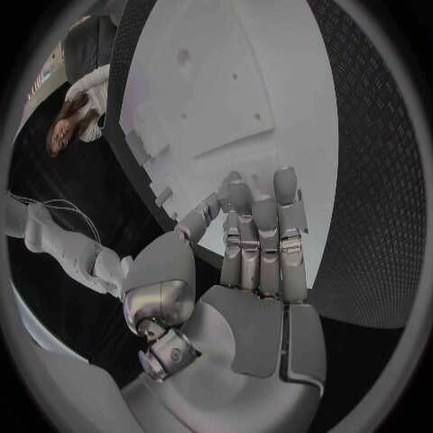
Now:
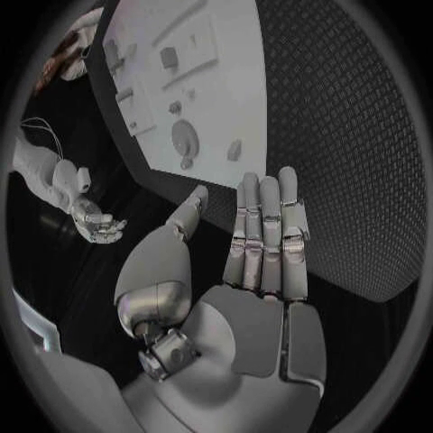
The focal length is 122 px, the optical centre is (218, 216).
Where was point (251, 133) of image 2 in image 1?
[307, 256]
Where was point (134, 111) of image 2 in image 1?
[174, 204]
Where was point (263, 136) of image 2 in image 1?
[318, 259]
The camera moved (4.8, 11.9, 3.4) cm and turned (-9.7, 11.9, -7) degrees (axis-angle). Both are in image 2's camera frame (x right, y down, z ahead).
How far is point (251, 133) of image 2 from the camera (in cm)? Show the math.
Match in image 1: (307, 256)
Lens distortion: too large to triangulate
Estimated depth ~ 14.1 cm
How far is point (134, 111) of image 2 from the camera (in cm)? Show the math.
Match in image 1: (174, 204)
Lens distortion: too large to triangulate
Estimated depth ~ 20.9 cm
